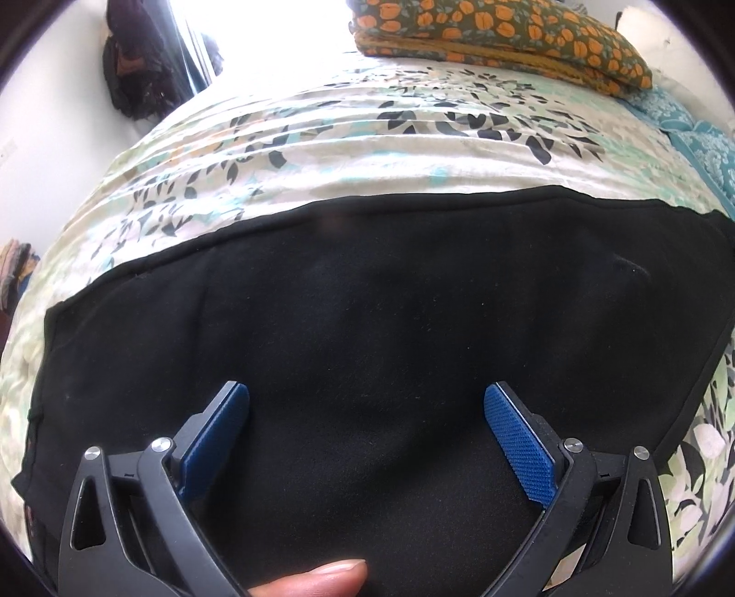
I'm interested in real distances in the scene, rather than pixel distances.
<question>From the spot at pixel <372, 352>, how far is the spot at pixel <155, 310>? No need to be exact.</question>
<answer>That's roughly 12 cm.</answer>
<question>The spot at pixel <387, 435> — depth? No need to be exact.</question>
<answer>The depth is 10 cm.</answer>
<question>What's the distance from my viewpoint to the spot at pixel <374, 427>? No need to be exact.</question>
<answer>Its depth is about 10 cm.</answer>
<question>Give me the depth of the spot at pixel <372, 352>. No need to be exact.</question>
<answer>I'd estimate 11 cm.</answer>
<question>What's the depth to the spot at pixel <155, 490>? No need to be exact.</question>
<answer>The depth is 4 cm.</answer>
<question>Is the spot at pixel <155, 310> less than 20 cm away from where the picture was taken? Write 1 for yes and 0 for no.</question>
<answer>1</answer>
